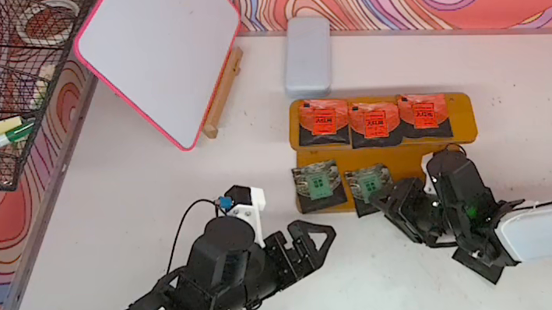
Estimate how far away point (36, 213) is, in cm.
101.4
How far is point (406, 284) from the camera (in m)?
0.885
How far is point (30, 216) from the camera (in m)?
0.996
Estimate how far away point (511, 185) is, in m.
0.997
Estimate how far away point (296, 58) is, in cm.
116.1
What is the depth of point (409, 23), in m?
1.251
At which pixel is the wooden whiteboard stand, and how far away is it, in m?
(225, 96), 1.054 m
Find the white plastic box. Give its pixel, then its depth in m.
(309, 38), 1.193 m
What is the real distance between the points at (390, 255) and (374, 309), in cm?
9.3
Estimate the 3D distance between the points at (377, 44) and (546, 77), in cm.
35.0
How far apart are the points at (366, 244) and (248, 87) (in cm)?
39.3
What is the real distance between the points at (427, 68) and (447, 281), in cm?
44.9
